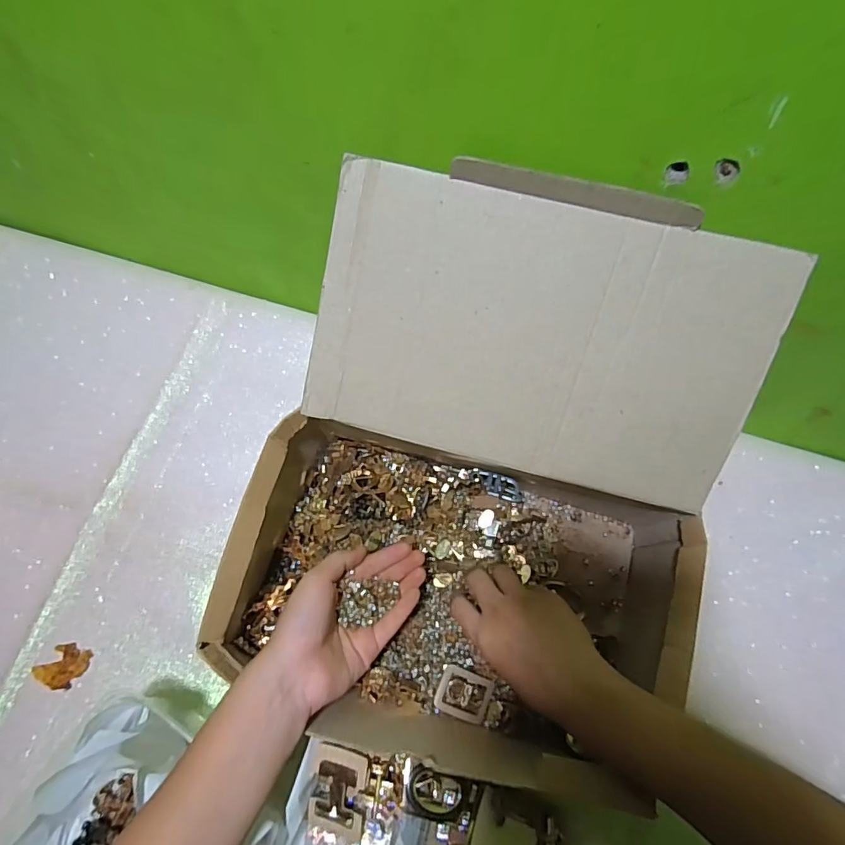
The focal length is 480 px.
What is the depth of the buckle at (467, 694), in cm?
40.1
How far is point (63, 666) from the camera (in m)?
0.41
